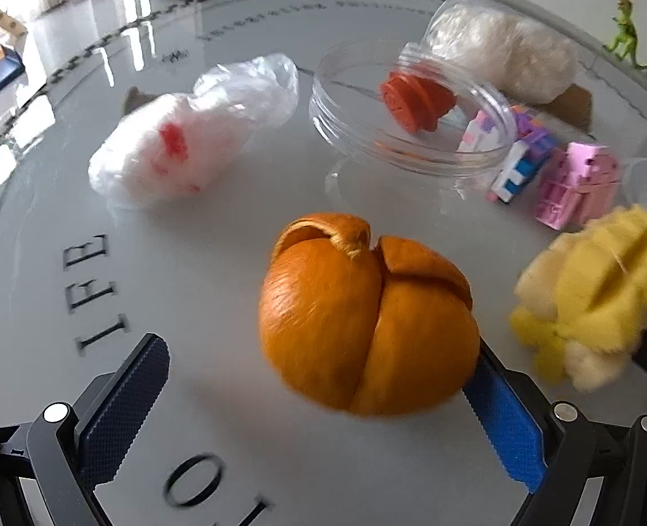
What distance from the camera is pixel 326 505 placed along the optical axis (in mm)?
95

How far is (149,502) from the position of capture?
87mm

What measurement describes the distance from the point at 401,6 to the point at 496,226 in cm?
36.6

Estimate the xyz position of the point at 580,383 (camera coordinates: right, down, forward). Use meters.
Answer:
(0.093, 0.044, 0.096)

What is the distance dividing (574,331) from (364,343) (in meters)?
0.078

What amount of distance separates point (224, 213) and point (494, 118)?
0.466ft

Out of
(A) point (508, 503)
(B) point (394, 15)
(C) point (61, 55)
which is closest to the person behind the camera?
(A) point (508, 503)

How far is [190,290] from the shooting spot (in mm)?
132

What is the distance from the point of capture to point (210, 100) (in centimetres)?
12.1

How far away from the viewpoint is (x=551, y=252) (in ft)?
0.346

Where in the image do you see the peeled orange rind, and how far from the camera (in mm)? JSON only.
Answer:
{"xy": [364, 318], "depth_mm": 76}

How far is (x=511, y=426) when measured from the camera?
0.071 m

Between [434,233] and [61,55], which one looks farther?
[61,55]

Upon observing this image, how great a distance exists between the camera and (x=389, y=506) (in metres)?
0.096

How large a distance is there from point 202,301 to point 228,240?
0.099 feet

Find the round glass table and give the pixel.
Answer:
[254, 483]

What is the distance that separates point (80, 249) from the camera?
135 millimetres

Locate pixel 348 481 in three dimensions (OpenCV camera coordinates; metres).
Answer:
(0.009, 0.072, 0.100)

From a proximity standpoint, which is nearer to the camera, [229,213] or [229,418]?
[229,418]
